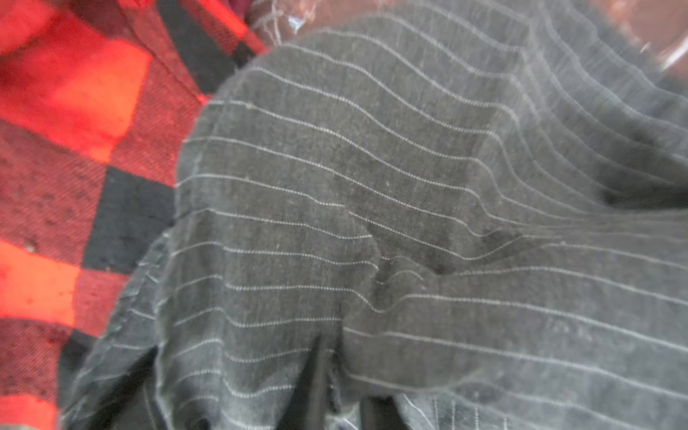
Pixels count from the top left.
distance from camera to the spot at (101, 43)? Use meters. 0.077 m
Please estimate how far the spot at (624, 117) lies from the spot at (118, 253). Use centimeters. 22.9 cm
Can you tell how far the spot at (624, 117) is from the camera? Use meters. 0.119 m
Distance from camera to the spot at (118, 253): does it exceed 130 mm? No
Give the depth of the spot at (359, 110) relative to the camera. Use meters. 0.090 m
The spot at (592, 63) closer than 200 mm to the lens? Yes
